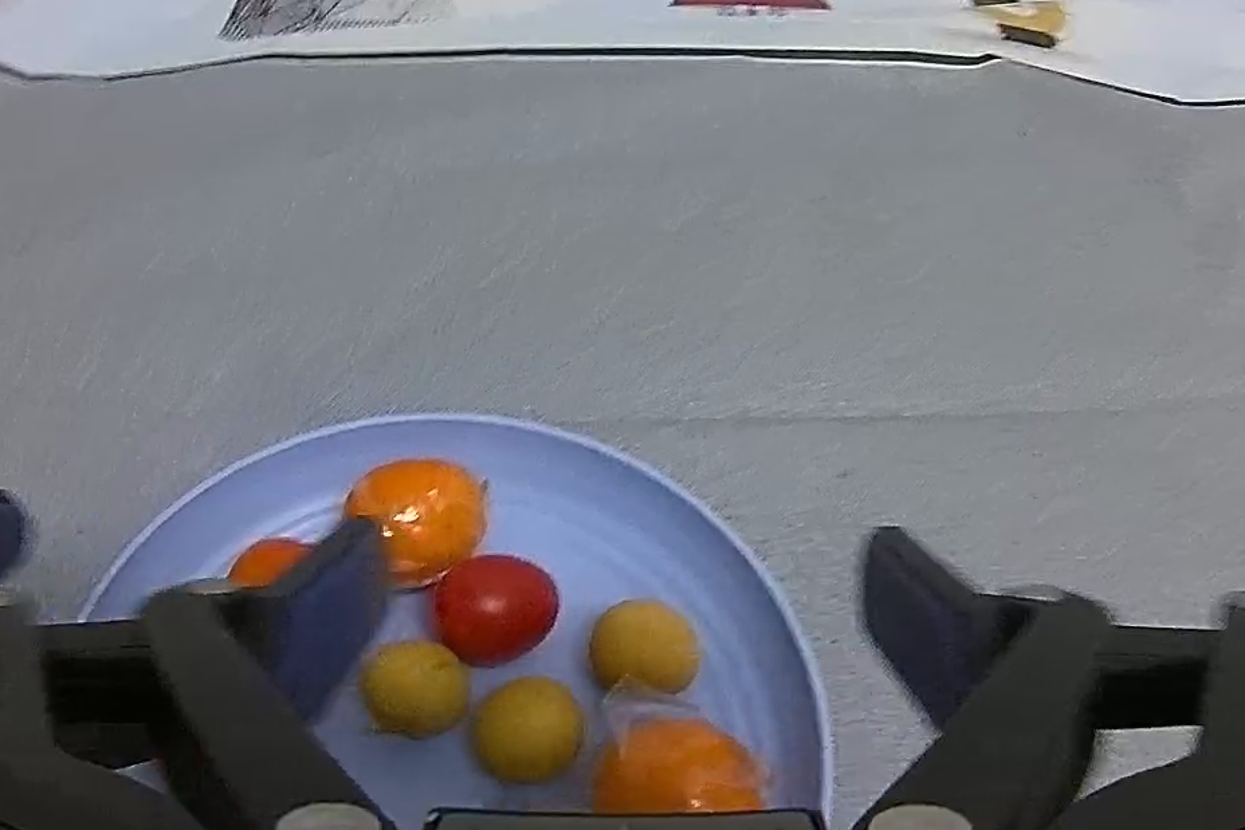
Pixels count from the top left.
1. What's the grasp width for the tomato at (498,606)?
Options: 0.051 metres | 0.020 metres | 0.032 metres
0.032 metres
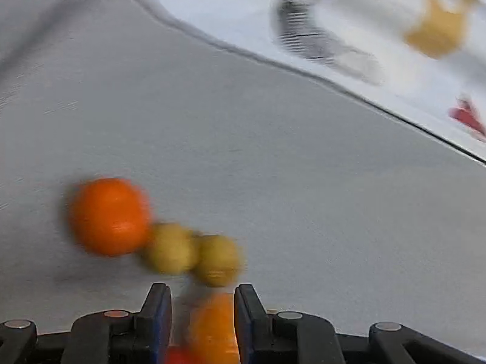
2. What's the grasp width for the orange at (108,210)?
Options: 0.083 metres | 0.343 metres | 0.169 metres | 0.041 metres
0.041 metres
